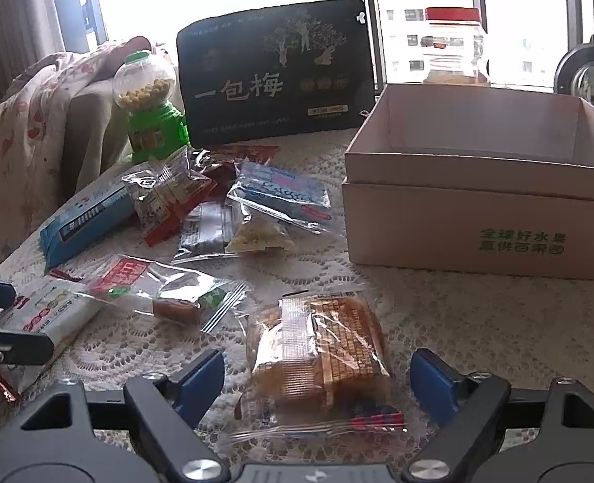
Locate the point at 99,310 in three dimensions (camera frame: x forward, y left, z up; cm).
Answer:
(22.7, 13.0, -4.4)

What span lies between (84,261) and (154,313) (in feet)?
0.423

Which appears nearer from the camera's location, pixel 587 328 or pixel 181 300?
pixel 587 328

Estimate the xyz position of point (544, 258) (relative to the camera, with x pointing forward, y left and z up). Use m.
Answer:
(0.179, -0.134, -0.007)

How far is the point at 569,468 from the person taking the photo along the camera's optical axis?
0.144 feet

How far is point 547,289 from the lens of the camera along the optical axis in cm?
17.7

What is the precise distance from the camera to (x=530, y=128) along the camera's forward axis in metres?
0.306

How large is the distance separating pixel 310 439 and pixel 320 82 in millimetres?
402

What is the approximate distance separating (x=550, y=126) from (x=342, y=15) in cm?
27.0

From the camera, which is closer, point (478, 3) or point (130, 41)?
point (130, 41)

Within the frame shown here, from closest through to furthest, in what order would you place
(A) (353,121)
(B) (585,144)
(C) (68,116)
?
(B) (585,144) → (A) (353,121) → (C) (68,116)

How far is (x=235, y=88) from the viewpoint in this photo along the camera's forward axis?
1.455ft

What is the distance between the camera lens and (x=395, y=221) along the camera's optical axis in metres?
0.201

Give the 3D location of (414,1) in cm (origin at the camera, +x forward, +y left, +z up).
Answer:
(202.4, -72.1, 153.6)

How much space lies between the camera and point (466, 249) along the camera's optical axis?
19.4cm

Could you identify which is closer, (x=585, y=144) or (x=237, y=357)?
(x=237, y=357)

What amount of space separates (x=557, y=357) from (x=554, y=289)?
51 mm

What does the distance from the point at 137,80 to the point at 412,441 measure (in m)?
0.508

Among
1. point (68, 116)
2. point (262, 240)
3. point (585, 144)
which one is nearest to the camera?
point (262, 240)

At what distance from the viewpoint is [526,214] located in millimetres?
172

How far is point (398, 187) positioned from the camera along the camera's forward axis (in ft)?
0.622

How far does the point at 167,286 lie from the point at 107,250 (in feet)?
0.345

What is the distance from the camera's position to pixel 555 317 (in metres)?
0.160
